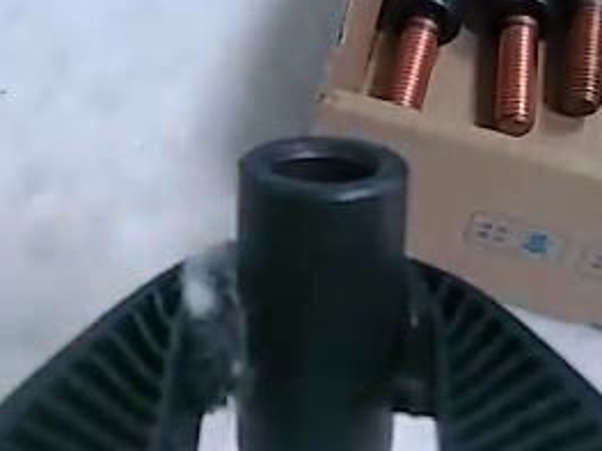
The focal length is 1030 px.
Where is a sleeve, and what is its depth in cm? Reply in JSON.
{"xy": [321, 303], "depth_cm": 11.7}
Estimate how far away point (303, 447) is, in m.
0.124
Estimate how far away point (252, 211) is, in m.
0.119
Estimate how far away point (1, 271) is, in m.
0.209
